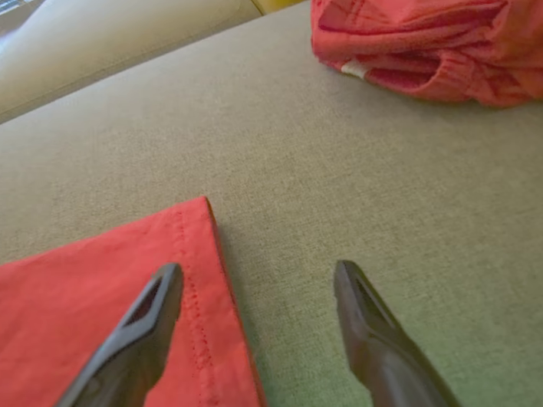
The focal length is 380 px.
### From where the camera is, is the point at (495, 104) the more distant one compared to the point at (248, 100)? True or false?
false

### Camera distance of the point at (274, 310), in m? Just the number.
0.150

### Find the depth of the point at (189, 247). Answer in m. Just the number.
0.152

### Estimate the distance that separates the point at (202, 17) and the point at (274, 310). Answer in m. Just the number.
0.578

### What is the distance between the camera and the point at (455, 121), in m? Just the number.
0.199

